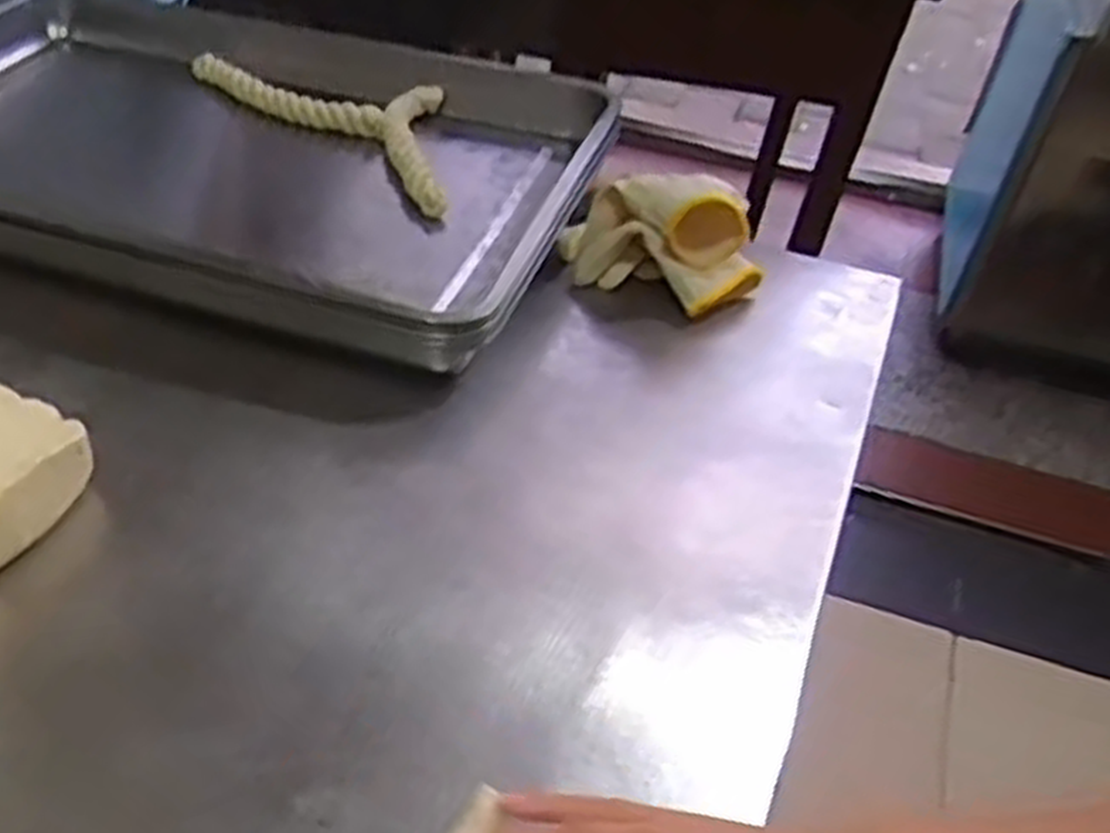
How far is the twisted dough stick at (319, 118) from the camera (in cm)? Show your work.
Endpoints: (192, 60), (447, 213)
Actual span ≈ 25.8 cm
Apparent span = √((447 − 192)² + (213 − 60)²) = 297 px
Focal length ≈ 1090 px
Depth = focal length × actual span / apparent span = 1090 × 25.8 / 297 = 94.7 cm
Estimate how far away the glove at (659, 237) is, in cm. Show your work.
Endpoints: (556, 242), (749, 242)
Actual span ≈ 14.0 cm
Apparent span = 749 − 556 = 193 px
Depth = focal length × actual span / apparent span = 1090 × 14.0 / 193 = 79.1 cm
